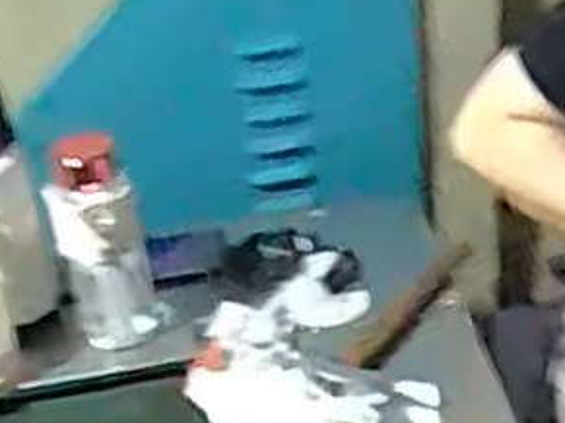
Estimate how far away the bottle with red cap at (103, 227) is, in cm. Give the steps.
Edges: (70, 135), (131, 346)
Real span ~ 19.1 cm
Apparent span = sqrt((131 - 70)**2 + (346 - 135)**2) = 220 px
Focal length ~ 1190 px
Distance from the camera = focal length * real span / apparent span = 1190 * 19.1 / 220 = 103.3 cm
